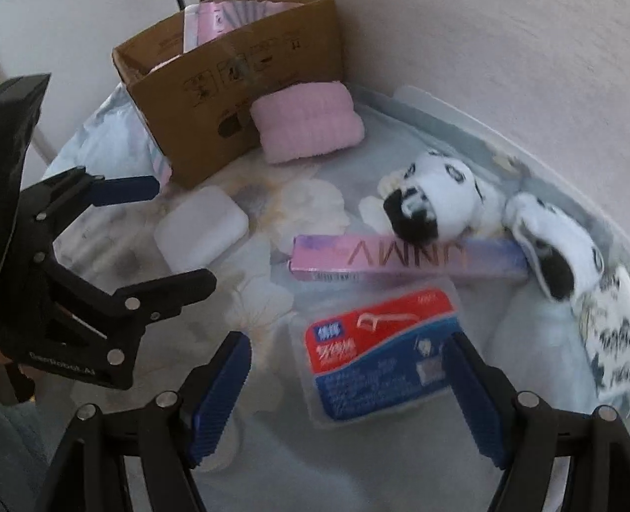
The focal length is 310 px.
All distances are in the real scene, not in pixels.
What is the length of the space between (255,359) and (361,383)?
0.197 ft

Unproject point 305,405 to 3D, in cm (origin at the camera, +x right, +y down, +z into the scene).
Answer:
(-0.6, 7.4, 13.9)

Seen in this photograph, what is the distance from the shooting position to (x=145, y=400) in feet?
0.492

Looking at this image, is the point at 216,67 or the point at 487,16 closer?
the point at 487,16

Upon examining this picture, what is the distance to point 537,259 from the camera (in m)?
0.136

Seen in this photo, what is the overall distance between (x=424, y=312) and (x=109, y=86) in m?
0.558

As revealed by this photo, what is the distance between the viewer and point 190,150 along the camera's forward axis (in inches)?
8.41

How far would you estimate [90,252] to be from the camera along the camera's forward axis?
0.221 meters

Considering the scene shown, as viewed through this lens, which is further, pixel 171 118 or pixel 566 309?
pixel 171 118

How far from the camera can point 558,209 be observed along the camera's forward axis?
0.135 meters

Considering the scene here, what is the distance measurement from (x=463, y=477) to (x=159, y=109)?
284mm

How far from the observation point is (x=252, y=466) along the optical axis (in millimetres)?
125

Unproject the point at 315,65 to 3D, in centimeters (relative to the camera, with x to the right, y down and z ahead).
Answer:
(-0.3, -16.3, 22.6)

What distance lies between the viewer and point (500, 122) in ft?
0.512

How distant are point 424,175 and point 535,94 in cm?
8.8

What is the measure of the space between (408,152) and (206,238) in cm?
15.7

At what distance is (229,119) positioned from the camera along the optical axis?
216 mm

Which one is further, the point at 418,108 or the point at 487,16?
the point at 418,108

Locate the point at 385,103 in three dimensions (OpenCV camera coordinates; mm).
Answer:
(57, -129, 230)

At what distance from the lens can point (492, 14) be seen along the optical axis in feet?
0.357

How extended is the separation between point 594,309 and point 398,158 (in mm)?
168
